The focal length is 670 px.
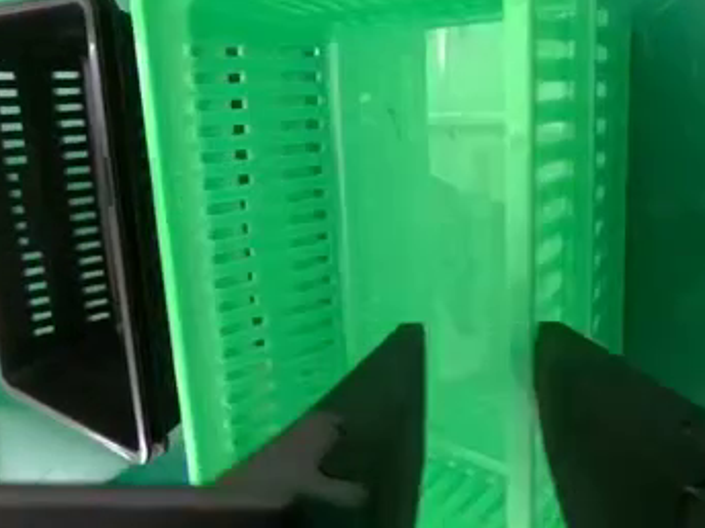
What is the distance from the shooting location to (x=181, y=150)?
17.8 centimetres

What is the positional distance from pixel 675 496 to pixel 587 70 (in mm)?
78

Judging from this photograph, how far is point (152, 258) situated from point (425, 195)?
95mm

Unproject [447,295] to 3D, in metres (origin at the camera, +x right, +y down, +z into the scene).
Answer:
(0.028, 0.009, 0.190)

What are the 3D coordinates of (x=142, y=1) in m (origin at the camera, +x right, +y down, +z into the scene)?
(-0.049, -0.062, 0.160)

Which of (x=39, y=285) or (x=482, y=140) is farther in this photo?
(x=39, y=285)

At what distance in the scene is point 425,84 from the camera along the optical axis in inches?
7.04

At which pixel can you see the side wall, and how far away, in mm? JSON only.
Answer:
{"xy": [519, 344], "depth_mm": 106}

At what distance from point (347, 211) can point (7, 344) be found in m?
0.176

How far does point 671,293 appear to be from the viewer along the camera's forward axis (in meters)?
0.161

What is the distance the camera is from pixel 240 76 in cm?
18.4

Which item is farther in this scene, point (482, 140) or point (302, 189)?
point (302, 189)

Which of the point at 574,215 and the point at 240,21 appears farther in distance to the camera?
the point at 240,21

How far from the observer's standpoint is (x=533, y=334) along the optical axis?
0.107 metres

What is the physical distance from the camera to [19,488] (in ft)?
0.125

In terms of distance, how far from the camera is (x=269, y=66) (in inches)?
7.40

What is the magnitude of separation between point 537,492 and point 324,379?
112 millimetres

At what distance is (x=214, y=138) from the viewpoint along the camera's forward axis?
0.183 m
